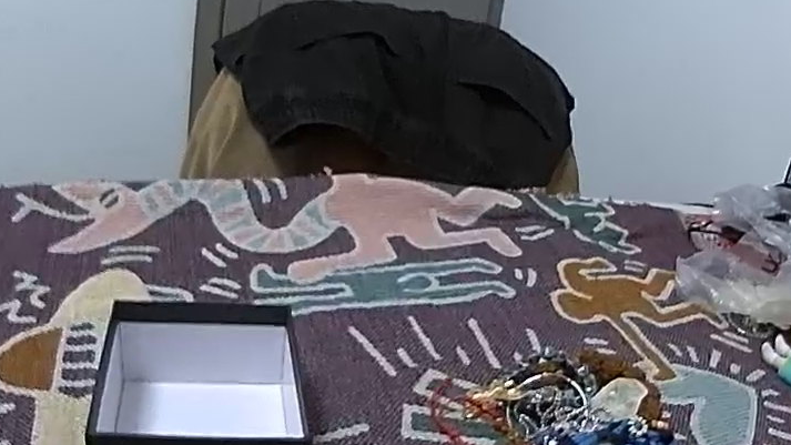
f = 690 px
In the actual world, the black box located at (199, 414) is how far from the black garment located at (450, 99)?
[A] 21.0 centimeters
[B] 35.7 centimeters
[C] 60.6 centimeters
[C] 60.6 centimeters
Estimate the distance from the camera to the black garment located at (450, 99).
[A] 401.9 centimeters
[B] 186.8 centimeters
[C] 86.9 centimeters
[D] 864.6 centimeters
[C] 86.9 centimeters
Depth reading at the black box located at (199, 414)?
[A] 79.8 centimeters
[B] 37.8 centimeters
[B] 37.8 centimeters
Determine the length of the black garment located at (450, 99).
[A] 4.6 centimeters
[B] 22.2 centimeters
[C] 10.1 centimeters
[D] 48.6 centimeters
[D] 48.6 centimeters
